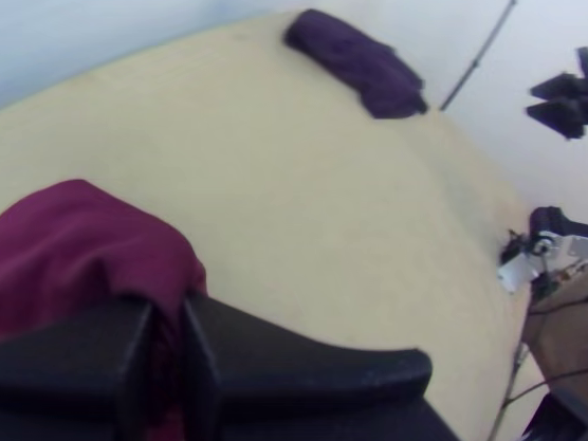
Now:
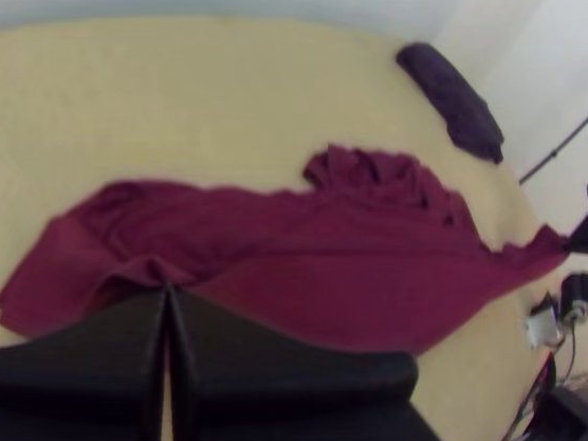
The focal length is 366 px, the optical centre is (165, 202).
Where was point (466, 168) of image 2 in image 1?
[393, 137]
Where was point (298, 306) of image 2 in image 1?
hidden
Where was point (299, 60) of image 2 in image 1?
[176, 94]
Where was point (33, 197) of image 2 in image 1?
out of view
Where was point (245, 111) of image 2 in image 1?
[127, 195]
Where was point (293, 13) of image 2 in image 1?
[158, 29]
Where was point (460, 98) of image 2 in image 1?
[366, 60]
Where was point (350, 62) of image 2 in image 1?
[234, 68]
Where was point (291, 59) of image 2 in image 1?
[166, 97]
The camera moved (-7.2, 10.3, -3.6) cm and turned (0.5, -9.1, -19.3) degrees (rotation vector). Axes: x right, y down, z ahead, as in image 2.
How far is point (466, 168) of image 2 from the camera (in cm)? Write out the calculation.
Match in image 1: (393, 137)
Lens distortion: too large to triangulate
Depth: about 49.3 cm
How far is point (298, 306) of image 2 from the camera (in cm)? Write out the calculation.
Match in image 1: hidden, so can't triangulate
Depth: about 29.7 cm
